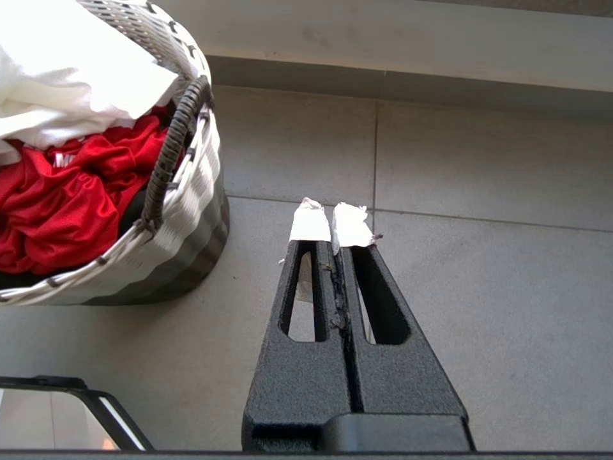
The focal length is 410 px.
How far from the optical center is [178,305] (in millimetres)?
673

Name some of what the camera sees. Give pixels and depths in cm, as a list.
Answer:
- basket (189, 211): 40.9 cm

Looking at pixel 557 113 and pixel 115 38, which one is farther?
pixel 557 113

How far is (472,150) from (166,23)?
57.4 cm

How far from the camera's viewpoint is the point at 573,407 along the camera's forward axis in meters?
0.644

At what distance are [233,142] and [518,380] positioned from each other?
62.0cm

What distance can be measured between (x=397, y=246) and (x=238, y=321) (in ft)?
0.959

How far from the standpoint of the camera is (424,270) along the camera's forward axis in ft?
2.309

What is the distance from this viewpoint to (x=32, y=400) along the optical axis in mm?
385

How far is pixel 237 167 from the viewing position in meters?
0.759

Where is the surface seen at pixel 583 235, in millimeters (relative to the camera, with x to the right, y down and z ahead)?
(480, 9, 736)

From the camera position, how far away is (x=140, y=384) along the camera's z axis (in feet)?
2.083

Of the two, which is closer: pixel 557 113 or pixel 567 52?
pixel 567 52

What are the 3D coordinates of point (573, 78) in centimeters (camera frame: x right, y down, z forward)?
(45.4, -25.7, 72.3)

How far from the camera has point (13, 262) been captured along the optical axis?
35.2cm

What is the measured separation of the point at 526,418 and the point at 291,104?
655mm

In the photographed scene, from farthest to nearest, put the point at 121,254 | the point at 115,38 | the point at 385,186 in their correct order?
the point at 385,186 > the point at 115,38 > the point at 121,254

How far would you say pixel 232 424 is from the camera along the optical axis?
617 millimetres
